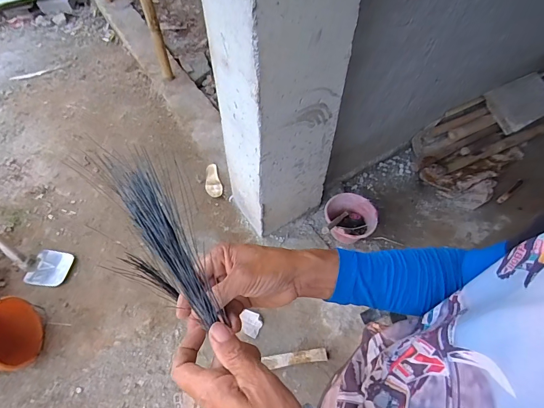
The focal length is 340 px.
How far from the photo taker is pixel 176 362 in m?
0.307

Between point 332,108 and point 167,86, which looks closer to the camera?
point 332,108

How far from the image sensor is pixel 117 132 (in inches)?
82.15

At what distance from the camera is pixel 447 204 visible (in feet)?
5.839

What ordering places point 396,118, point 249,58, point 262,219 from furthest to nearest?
1. point 396,118
2. point 262,219
3. point 249,58

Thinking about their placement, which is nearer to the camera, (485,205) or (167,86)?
(485,205)

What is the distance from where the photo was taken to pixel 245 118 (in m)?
1.131

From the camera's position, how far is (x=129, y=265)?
1.549 meters

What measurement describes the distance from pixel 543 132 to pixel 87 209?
8.872ft

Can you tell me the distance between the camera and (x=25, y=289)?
1.510 meters

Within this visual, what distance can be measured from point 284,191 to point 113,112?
144.9 cm

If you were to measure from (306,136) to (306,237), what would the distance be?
0.580m

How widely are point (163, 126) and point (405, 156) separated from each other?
1494 millimetres

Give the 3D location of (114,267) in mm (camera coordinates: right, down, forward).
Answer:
(-722, 289, 1549)

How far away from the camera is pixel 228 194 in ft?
5.852

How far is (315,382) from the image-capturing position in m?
1.307

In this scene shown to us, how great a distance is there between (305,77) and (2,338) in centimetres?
137.1

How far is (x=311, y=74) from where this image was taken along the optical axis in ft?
3.354

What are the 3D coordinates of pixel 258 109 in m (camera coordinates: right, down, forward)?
(-0.039, -0.282, 1.015)

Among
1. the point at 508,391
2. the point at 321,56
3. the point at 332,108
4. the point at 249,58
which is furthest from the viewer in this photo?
the point at 332,108

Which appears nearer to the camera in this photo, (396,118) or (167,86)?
(396,118)

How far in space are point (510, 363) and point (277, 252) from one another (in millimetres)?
218

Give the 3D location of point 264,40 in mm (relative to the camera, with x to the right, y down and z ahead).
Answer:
(-18, -413, 853)
